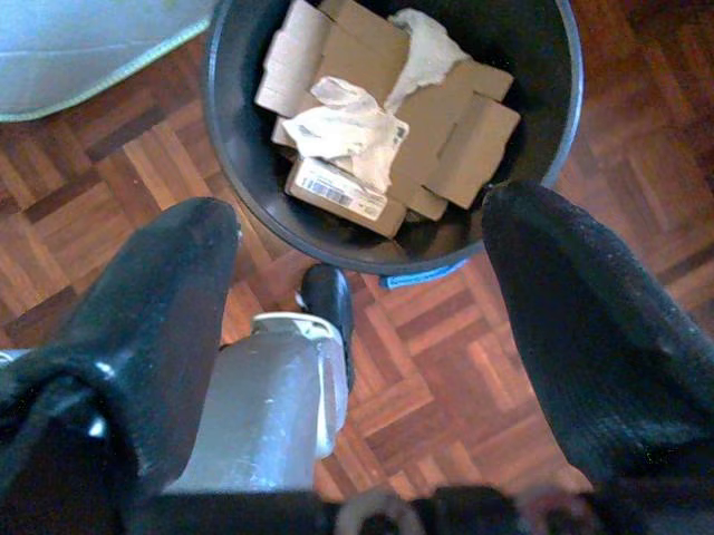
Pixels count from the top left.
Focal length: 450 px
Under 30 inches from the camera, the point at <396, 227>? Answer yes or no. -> Yes.
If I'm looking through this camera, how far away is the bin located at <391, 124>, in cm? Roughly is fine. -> 47 centimeters.
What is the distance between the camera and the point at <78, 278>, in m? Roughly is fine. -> 0.67 meters.
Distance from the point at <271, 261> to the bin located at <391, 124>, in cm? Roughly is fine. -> 29 centimeters.
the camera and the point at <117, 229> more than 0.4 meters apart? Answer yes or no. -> Yes.
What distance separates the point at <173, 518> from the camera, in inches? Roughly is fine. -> 2 inches.
